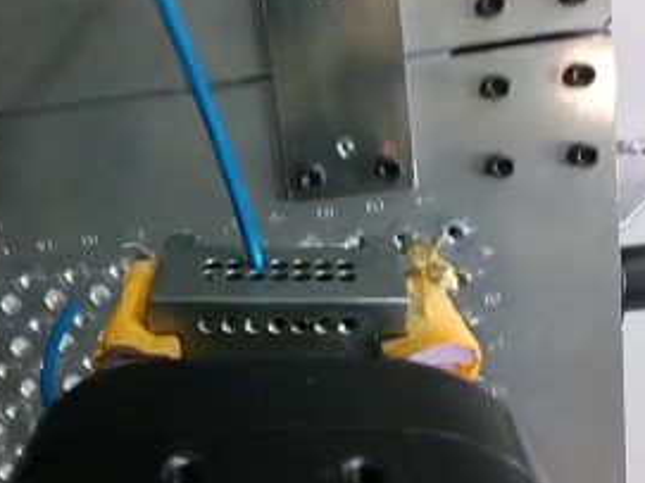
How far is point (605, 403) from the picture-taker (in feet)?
1.004

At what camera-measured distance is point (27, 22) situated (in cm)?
27.8

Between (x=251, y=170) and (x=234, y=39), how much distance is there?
0.052 m

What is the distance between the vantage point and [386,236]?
294 mm

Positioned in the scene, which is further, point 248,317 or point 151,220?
point 151,220

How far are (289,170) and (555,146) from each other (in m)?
0.103

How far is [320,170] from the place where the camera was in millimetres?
284

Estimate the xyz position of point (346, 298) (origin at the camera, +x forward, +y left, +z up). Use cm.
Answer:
(11.8, -0.4, -0.9)

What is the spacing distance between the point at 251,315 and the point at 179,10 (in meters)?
0.193

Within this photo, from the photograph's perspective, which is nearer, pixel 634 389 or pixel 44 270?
pixel 44 270

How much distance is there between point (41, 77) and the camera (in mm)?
283

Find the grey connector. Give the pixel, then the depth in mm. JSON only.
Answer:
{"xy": [274, 296], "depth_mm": 118}

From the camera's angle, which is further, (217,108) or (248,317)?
(217,108)

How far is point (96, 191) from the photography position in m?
0.294

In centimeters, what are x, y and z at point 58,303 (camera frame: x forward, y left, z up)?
(30.7, 11.6, -2.7)

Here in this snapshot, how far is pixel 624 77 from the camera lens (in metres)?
0.304

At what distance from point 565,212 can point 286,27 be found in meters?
0.131

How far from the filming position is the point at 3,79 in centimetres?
28.4

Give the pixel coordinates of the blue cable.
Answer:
(208, 103)
